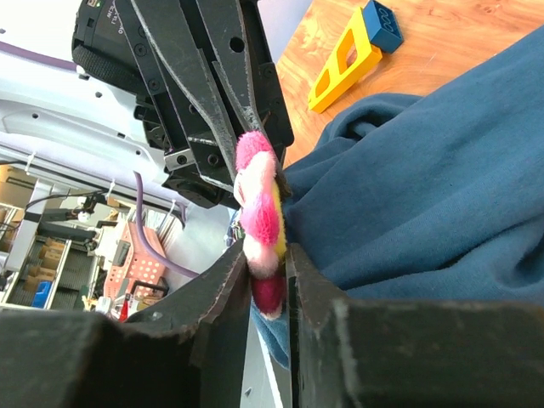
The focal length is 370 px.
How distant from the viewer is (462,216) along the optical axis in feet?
0.480

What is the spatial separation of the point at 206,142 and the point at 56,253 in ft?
16.046

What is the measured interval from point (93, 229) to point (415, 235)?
4.907 feet

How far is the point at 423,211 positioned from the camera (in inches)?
6.17

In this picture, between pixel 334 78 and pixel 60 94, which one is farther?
pixel 334 78

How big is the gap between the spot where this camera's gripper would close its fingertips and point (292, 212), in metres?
0.031

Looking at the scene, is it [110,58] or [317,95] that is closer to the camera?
[110,58]

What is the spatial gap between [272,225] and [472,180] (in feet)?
0.305

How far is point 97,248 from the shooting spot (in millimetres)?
1419

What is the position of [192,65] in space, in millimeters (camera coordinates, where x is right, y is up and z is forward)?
(-37, 65, 169)

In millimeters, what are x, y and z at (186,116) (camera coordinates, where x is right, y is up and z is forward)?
(-46, 47, 199)

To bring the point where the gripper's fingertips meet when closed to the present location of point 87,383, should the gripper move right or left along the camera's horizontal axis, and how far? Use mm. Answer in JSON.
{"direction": "left", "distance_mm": 16}

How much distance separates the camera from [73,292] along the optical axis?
4.299 metres

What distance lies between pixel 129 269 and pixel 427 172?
2.507 feet

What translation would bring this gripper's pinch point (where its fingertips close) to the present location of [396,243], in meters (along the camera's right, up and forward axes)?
(0.054, 0.000, 0.003)

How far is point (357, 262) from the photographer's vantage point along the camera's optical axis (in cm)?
15.5

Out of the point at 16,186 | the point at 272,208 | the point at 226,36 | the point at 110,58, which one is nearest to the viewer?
the point at 272,208

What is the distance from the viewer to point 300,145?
51.3cm

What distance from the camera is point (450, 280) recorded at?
0.145 metres

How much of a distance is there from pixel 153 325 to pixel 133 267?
80.4cm

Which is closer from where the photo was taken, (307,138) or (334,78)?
(334,78)

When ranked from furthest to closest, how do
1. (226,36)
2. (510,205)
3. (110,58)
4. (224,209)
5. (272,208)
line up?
1. (224,209)
2. (110,58)
3. (226,36)
4. (510,205)
5. (272,208)

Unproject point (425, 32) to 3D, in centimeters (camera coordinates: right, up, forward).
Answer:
(15.7, 17.5, 36.4)

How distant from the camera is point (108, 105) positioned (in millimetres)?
326

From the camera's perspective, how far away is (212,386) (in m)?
0.074

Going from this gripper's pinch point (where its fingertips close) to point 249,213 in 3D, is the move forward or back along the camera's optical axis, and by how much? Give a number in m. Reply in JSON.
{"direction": "back", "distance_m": 0.029}

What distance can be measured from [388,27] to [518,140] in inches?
11.70
